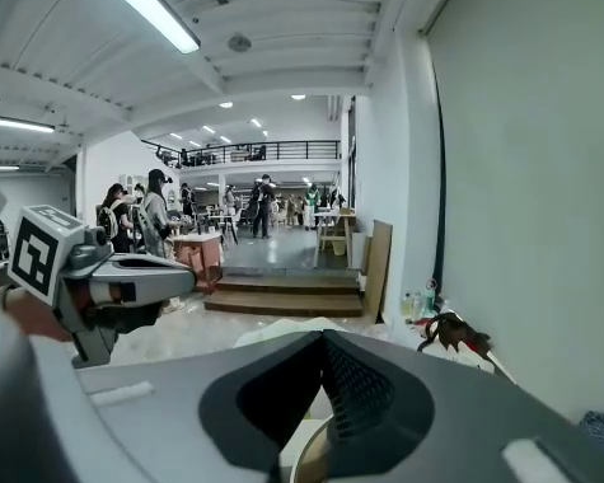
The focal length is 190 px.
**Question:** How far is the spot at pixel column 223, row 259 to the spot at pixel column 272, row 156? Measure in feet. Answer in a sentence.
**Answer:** The 3D distance between the spot at pixel column 223, row 259 and the spot at pixel column 272, row 156 comes to 9.2ft.

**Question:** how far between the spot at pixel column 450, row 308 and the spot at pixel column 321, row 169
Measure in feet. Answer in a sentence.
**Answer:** The real-world distance between the spot at pixel column 450, row 308 and the spot at pixel column 321, row 169 is approximately 13.1ft.

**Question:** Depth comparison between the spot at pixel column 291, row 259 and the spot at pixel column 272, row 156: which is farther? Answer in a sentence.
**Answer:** Of the spot at pixel column 291, row 259 and the spot at pixel column 272, row 156, the more remote from the camera is the spot at pixel column 272, row 156.

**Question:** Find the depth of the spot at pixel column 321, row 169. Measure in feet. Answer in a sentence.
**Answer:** From the viewpoint of this photo, the spot at pixel column 321, row 169 is 14.2ft away.

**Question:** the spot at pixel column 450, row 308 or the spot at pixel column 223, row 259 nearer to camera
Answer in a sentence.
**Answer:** Of the two, the spot at pixel column 450, row 308 and the spot at pixel column 223, row 259, the one nearest the camera is the spot at pixel column 450, row 308.

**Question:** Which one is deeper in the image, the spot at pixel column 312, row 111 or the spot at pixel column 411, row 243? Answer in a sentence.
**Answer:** Of the two, the spot at pixel column 411, row 243 and the spot at pixel column 312, row 111, the farther is the spot at pixel column 312, row 111.

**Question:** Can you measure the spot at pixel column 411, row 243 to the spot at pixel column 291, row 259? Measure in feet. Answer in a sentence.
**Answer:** The spot at pixel column 411, row 243 and the spot at pixel column 291, row 259 sit about 6.7ft from each other.

